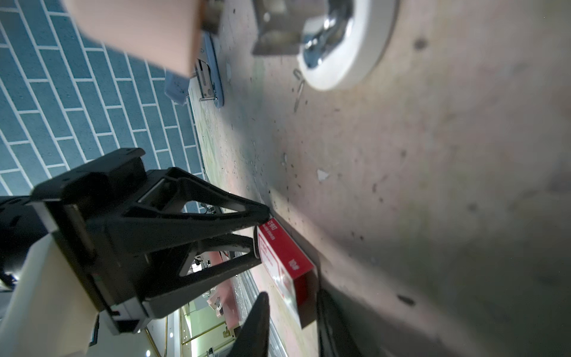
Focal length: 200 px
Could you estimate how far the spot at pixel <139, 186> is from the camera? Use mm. Maybe 127 millimeters.
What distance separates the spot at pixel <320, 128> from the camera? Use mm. 70 millimeters, roughly.
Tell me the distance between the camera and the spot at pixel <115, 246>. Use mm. Looks like 100 millimeters.
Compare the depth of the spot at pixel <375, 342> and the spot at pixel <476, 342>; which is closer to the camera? The spot at pixel <476, 342> sits closer.
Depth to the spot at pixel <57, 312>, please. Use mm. It's roughly 89 millimeters from the lens.
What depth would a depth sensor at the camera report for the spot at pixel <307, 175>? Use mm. Its depth is about 84 millimeters.
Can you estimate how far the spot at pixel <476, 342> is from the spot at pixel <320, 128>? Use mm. Best guess: 62 millimeters.
